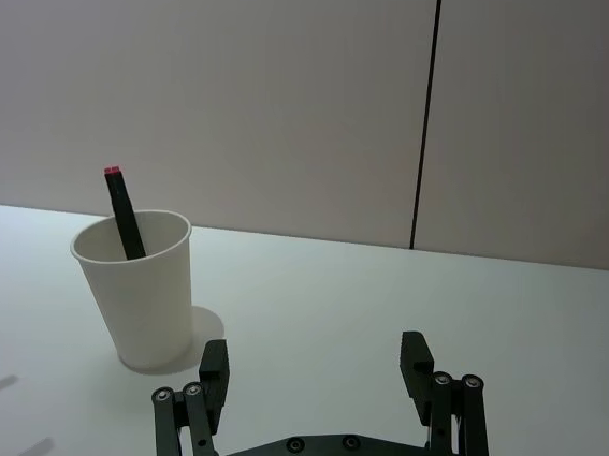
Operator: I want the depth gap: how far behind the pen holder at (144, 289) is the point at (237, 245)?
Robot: roughly 233 mm
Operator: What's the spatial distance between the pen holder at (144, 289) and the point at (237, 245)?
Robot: roughly 236 mm
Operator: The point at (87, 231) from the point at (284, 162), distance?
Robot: roughly 248 mm
